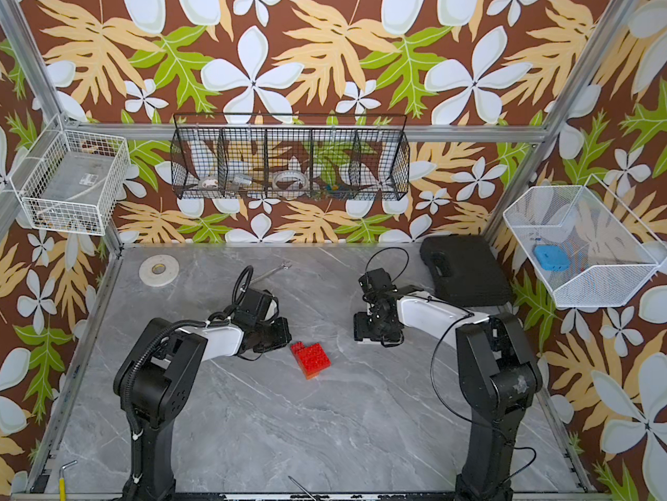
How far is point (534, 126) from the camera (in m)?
0.954
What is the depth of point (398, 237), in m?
1.245
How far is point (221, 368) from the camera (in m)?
0.965
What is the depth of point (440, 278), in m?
1.122
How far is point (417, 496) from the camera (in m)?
0.786
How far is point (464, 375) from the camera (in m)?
0.565
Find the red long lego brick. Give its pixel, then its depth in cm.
(311, 359), 94.3 cm
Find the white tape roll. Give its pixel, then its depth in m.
(157, 270), 1.157 m
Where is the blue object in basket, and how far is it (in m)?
(551, 258), 0.835 m
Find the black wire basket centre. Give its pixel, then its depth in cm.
(267, 156), 98.6 cm
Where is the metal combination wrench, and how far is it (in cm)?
(283, 266), 118.6 cm
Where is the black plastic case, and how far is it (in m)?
(466, 270), 1.096 m
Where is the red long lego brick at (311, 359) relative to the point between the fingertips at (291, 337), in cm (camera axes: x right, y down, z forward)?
4.9, 4.6, -6.0
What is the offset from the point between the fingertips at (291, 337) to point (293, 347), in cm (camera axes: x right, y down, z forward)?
0.5, 2.4, -2.1
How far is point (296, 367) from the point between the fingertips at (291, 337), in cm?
8.4
